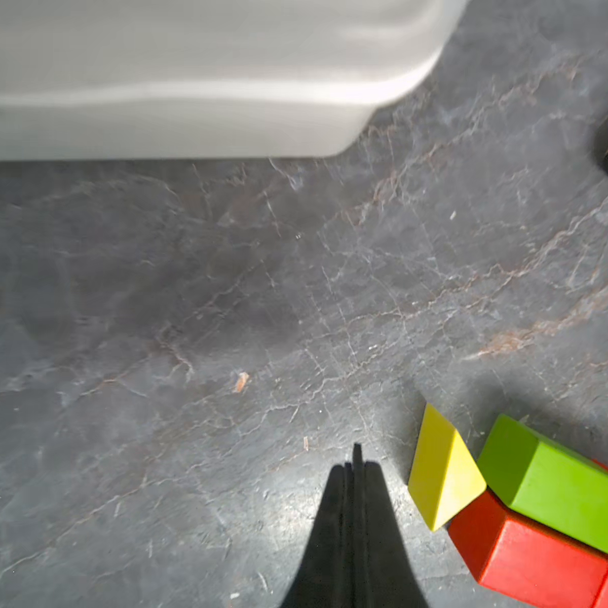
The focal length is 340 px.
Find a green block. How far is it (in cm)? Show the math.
Pixel: (550, 484)
Endpoints: (538, 521), (574, 452)
Size in the image = sqrt((574 - 538)^2 + (521 - 452)^2) = 78 px
True size ≈ 3.2 cm
Distance = focal length * true size / size in the image = 340 * 3.2 / 78 = 13.9 cm
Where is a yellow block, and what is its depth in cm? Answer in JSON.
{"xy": [445, 484], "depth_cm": 13.6}
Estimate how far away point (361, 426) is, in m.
0.158
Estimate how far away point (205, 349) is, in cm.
14.5
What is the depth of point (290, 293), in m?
0.150
